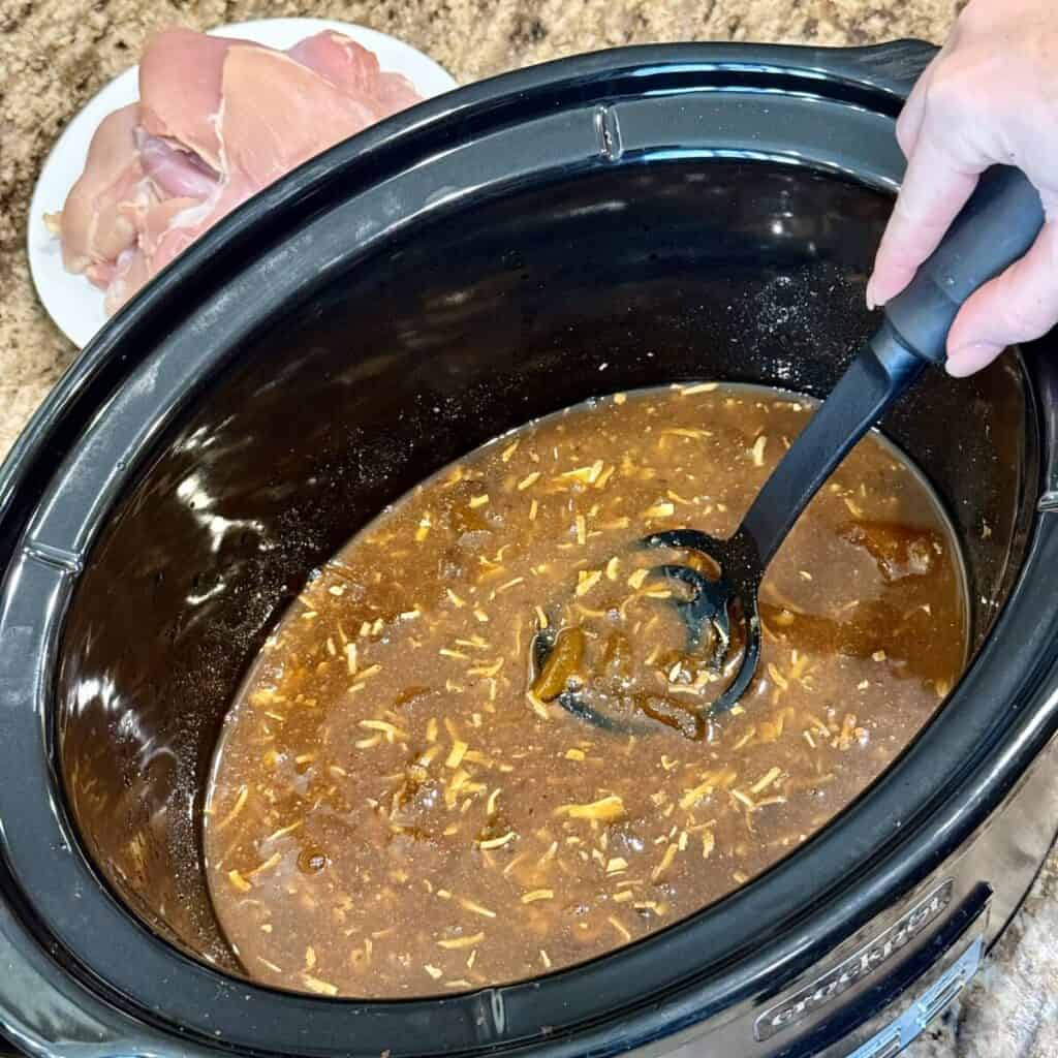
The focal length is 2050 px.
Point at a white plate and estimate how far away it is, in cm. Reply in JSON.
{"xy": [125, 91], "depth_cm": 94.4}
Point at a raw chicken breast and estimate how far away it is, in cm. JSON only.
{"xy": [212, 143], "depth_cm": 88.0}
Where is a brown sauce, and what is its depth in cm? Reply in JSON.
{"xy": [518, 786], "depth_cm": 72.3}
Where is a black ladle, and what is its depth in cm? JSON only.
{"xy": [838, 429], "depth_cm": 67.9}
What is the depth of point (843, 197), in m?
0.707
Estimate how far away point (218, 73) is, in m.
0.888
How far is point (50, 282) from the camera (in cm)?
90.3
